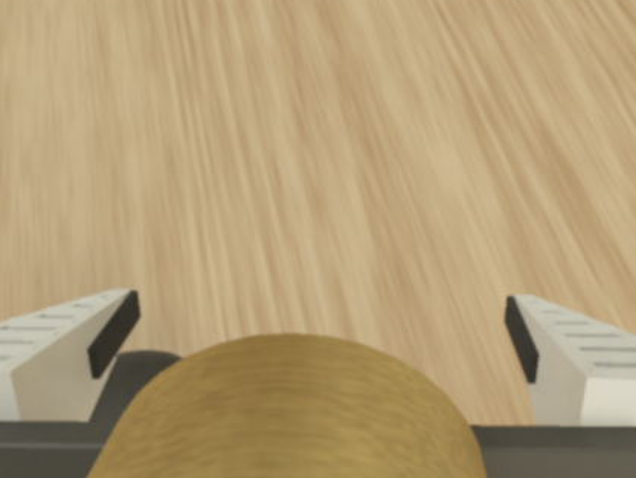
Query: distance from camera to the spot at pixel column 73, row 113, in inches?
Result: Approx. 13.8 inches.
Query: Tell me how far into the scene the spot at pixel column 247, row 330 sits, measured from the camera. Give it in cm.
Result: Approx. 28.5 centimeters.
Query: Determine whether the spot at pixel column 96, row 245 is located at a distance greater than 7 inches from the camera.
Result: Yep.
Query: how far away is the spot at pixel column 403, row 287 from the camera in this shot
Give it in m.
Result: Approx. 0.282 meters.
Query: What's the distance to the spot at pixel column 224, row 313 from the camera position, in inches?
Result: Approx. 11.4 inches.
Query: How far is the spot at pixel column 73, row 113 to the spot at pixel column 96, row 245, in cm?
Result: Approx. 8.6 centimeters.
